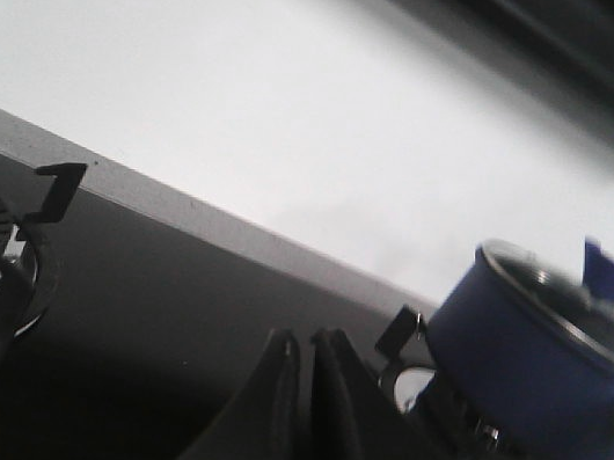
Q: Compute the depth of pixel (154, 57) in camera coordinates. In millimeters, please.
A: 535
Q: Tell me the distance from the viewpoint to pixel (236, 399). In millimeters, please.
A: 82
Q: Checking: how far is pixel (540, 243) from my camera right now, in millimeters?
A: 715
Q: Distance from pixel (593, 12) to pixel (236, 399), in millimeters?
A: 590
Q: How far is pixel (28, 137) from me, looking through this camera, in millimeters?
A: 516
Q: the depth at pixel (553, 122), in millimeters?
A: 639
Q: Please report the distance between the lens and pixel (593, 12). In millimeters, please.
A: 543
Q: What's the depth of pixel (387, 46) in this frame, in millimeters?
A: 569
